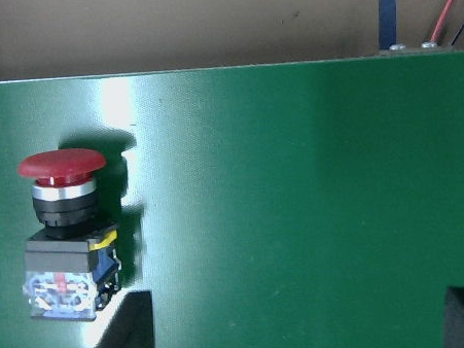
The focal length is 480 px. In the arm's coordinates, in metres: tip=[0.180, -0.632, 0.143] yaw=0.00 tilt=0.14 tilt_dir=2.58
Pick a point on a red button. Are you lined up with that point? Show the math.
Red button: at (69, 166)
Where the gripper would land: (303, 237)
Offset right in the picture ≈ -0.109 m
Offset up in the picture ≈ 0.039 m
Picture right, in the arm's axes = (cos(yaw), sin(yaw)) = (cos(0.00), sin(0.00)) = (1.000, 0.000)
Picture up, in the arm's axes = (-sin(yaw), cos(yaw)) = (0.000, 1.000)
Move = offset right × picture right + offset up × picture up = -0.109 × (1.000, 0.000) + 0.039 × (0.000, 1.000) = (-0.109, 0.039) m
Goal = tip + move = (0.180, -0.632) + (-0.109, 0.039) = (0.071, -0.593) m
Length of the move = √((-0.109)² + 0.039²) = 0.116 m
Lined up (within 0.02 m)? 0.116 ≥ 0.02, so no
